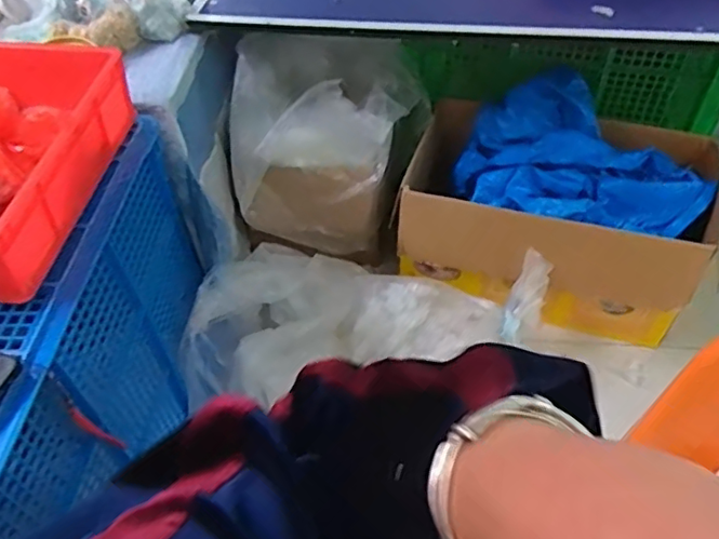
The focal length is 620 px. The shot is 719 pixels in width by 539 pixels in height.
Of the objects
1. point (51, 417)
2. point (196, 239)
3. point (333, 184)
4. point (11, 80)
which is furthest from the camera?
point (333, 184)

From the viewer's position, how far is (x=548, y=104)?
1.20 meters

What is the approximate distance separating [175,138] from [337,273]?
0.36 metres

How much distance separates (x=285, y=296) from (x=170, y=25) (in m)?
0.48

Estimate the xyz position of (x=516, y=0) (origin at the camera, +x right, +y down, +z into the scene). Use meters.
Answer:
(0.282, -0.485, 1.143)

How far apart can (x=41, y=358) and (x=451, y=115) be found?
3.210ft

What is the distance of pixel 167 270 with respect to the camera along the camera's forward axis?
925mm

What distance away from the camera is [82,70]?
778 mm

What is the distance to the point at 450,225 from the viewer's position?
1.25 metres

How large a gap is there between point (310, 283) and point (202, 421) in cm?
76.5

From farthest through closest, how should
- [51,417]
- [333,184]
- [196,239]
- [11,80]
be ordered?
[333,184]
[196,239]
[11,80]
[51,417]

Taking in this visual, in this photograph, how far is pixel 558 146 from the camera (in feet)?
3.82

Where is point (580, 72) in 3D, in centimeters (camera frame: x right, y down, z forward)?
(41.0, -36.6, 118.0)

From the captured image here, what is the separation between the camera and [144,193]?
851mm

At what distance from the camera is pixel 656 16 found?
3.628 feet

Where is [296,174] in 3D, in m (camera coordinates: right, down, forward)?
(-0.111, -0.167, 1.095)

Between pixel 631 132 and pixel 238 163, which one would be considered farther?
pixel 631 132

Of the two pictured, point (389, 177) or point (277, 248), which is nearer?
point (277, 248)

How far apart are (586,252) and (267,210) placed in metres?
0.74

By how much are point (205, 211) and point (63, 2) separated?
41.8 cm

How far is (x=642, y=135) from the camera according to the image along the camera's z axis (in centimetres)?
118.5

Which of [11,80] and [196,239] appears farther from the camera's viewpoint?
[196,239]

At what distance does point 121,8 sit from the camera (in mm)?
976
